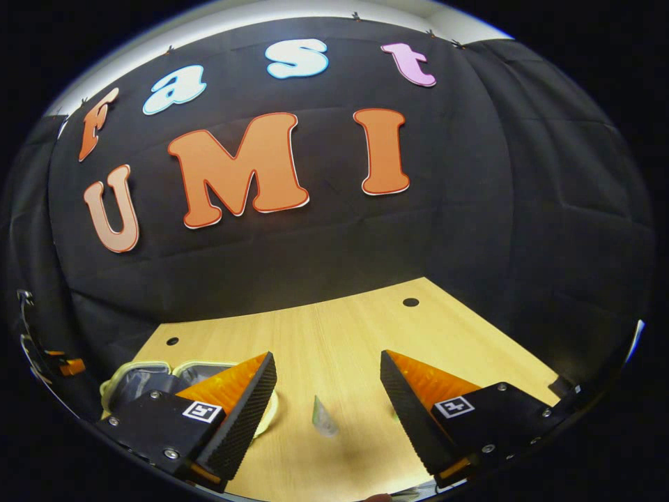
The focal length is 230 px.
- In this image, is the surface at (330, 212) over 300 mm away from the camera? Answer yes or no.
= Yes.
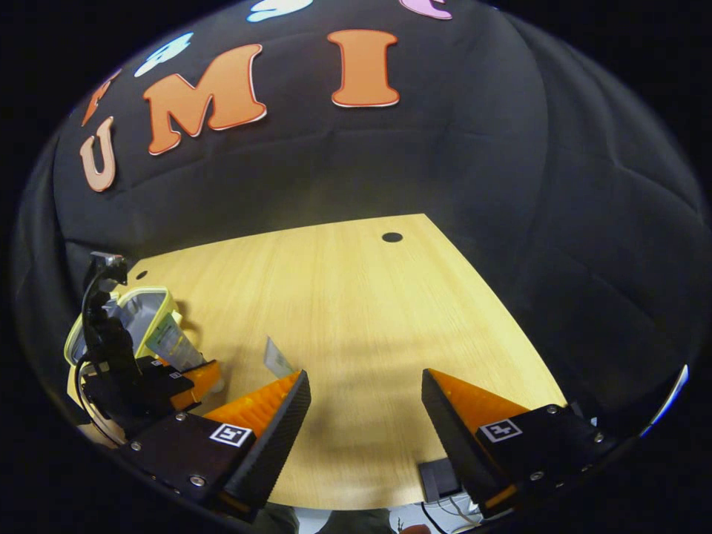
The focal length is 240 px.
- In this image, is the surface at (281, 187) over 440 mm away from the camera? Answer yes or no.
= Yes.
